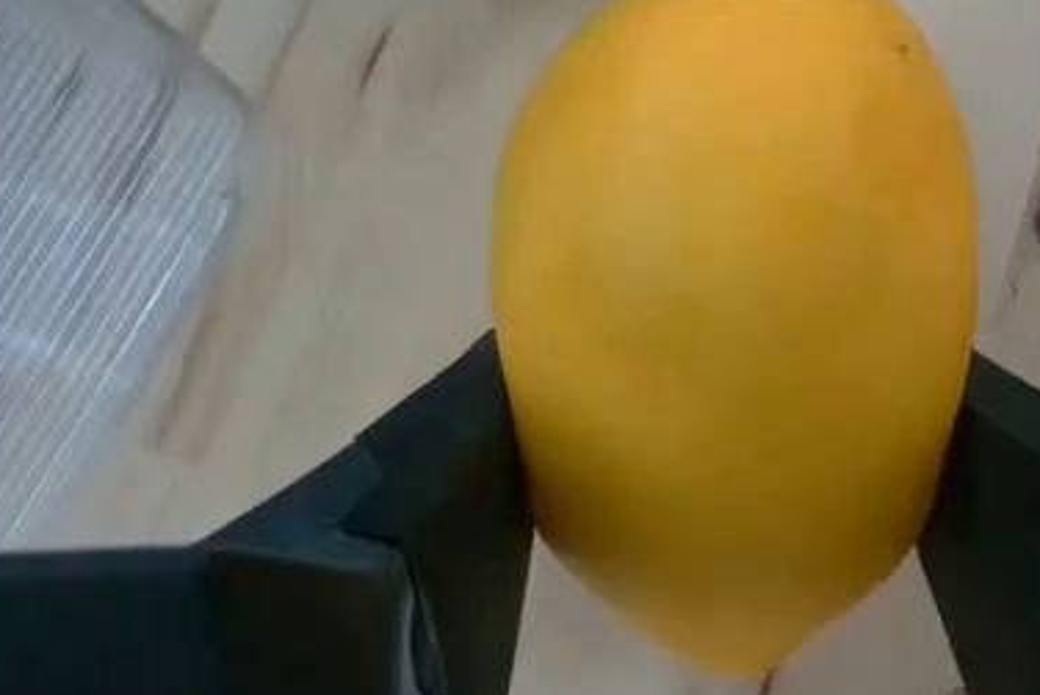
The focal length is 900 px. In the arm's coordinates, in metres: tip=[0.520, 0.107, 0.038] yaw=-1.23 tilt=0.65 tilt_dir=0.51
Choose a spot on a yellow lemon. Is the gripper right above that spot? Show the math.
Yellow lemon: pixel (739, 292)
Going straight down, the gripper lands at: (716, 376)
Error right in the image ≈ 0.004 m
Error up in the image ≈ 0.002 m
Image right, in the arm's axes = (cos(yaw), sin(yaw)) = (cos(-1.23), sin(-1.23)) = (0.334, -0.942)
Image up, in the arm's axes = (-sin(yaw), cos(yaw)) = (0.942, 0.334)
Move = error right × image right + error up × image up = 0.004 × (0.334, -0.942) + 0.002 × (0.942, 0.334) = (0.003, -0.003) m
Target = tip + move = (0.520, 0.107) + (0.003, -0.003) = (0.523, 0.104) m
Distance to move = √(0.003² + (-0.003)²) = 0.004 m
Lined up (within 0.02 m)? 0.004 < 0.02, so yes
